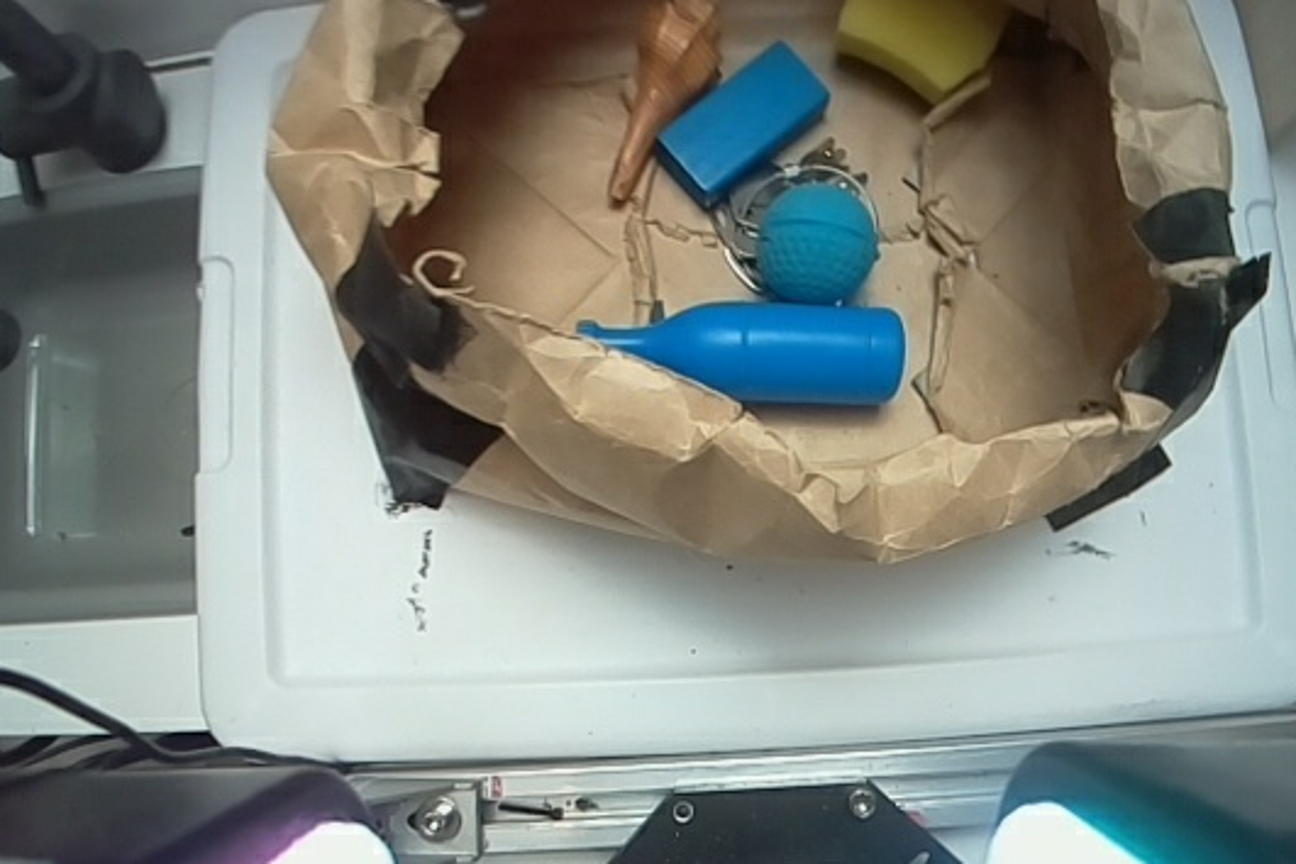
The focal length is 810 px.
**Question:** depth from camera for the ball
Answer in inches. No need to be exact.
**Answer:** 10 in

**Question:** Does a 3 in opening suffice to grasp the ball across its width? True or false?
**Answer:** True

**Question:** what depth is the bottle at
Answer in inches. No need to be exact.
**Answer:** 11 in

